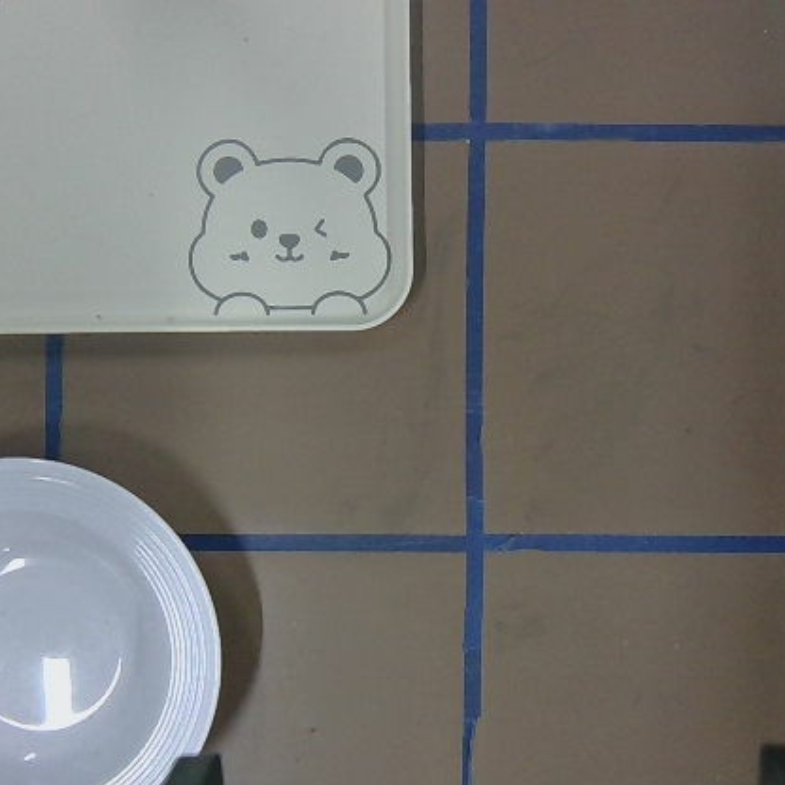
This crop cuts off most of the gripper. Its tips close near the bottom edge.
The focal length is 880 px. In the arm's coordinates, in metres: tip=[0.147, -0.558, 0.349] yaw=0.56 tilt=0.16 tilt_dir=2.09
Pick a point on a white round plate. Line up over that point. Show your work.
White round plate: at (19, 657)
Where the gripper would land: (441, 583)
Gap right in the image ≈ -0.244 m
Gap up in the image ≈ -0.035 m
Image right, in the arm's axes = (cos(yaw), sin(yaw)) = (cos(0.56), sin(0.56)) = (0.847, 0.531)
Image up, in the arm's axes = (-sin(yaw), cos(yaw)) = (-0.531, 0.847)
Move = gap right * image right + gap up * image up = -0.244 * (0.847, 0.531) + (-0.035) * (-0.531, 0.847) = (-0.188, -0.159) m
New position = tip + move = (0.147, -0.558) + (-0.188, -0.159) = (-0.041, -0.717) m
Distance to move = sqrt((-0.188)^2 + (-0.159)^2) = 0.246 m
Lined up already (within 0.02 m)? 0.246 >= 0.02, so no
